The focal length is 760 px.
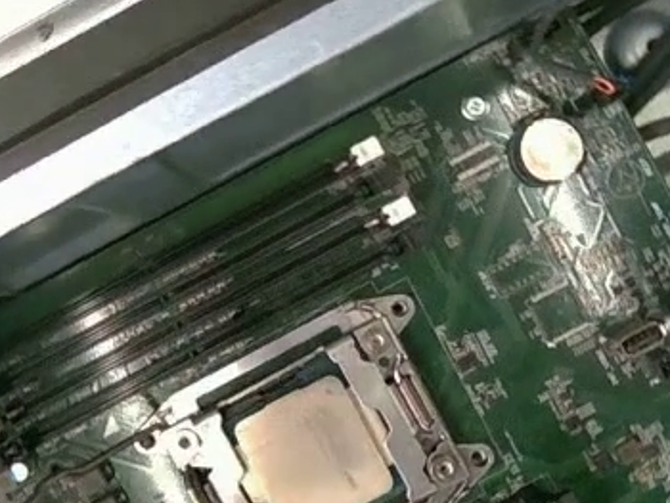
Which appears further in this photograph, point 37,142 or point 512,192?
point 512,192

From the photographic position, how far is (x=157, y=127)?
100 millimetres

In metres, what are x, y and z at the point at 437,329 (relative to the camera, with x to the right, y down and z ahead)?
(0.033, 0.026, 0.253)

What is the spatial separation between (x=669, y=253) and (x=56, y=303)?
20.2cm

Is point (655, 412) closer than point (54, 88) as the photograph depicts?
No

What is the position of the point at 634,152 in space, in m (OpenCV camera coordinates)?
(0.097, -0.032, 0.257)

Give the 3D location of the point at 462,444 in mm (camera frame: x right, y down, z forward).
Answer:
(41, 63, 253)

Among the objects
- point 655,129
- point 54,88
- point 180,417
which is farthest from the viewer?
point 655,129

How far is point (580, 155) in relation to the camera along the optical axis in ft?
0.820

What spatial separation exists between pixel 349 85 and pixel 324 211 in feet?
0.164

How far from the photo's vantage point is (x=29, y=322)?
9.53 inches

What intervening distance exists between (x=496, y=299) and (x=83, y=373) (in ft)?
0.452

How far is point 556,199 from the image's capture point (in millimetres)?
255

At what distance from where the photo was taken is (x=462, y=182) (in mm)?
253

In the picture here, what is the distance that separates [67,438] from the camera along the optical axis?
0.801ft

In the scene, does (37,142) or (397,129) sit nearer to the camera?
(37,142)

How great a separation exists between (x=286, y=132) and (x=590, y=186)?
102 millimetres

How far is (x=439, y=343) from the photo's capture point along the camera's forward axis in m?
0.253

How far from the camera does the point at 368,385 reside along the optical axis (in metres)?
0.244

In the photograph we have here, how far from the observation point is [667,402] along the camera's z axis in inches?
10.18

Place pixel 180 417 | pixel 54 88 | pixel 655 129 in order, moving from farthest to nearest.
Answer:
pixel 655 129
pixel 180 417
pixel 54 88

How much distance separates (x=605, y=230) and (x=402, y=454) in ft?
0.323

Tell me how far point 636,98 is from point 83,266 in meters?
0.195
